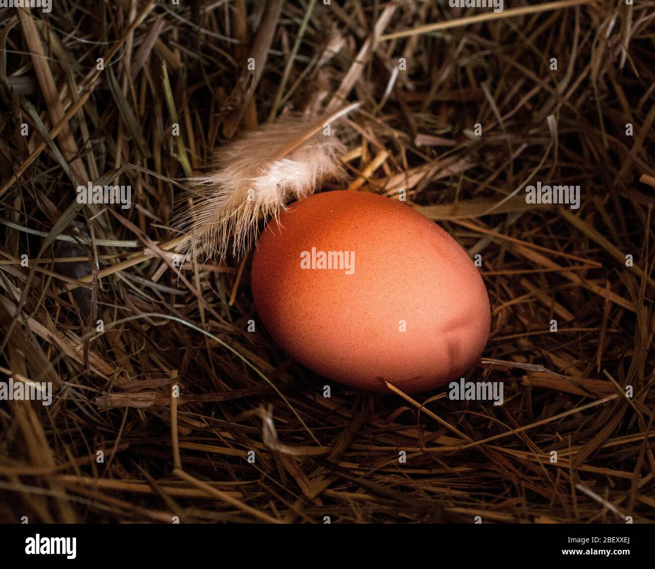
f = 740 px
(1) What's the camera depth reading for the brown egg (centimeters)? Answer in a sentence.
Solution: The brown egg lies at roughly 16.0 centimetres from the camera.
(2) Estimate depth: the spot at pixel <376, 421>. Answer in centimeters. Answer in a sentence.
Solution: In camera coordinates, the spot at pixel <376, 421> has a depth of 17.5 centimetres.
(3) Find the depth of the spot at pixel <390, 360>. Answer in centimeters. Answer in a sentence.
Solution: Relative to the camera, the spot at pixel <390, 360> sits at a depth of 16.2 centimetres.
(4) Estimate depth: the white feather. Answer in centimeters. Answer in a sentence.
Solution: From the viewpoint of this photo, the white feather is 17.0 centimetres away.
